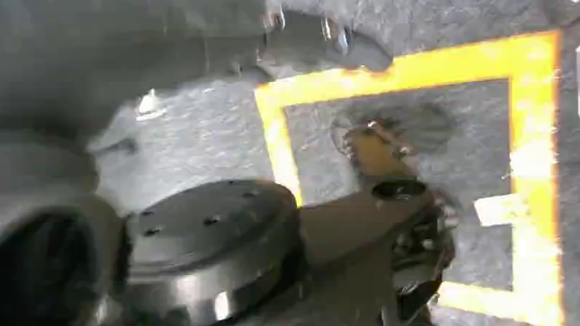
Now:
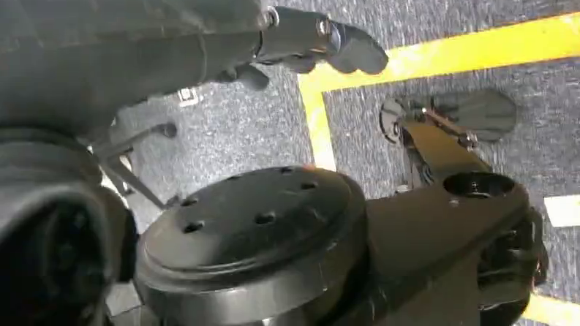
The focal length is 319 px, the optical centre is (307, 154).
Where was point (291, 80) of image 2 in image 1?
[249, 95]
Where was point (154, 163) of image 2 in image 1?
[113, 179]
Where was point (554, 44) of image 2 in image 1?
[476, 67]
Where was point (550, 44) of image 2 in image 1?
[473, 68]
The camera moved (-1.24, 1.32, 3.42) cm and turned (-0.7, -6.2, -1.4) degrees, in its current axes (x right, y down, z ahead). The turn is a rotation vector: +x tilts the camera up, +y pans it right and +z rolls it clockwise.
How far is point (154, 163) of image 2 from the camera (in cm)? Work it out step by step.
In image 1: (113, 179)
Lens distortion: small
Without the rotation = (113, 179) rotated by (0.7, 6.2, 1.4) degrees = (157, 170)
Shift in y = 170 - 163 = 7 px, too small to triangulate
Estimated depth: about 77.1 cm
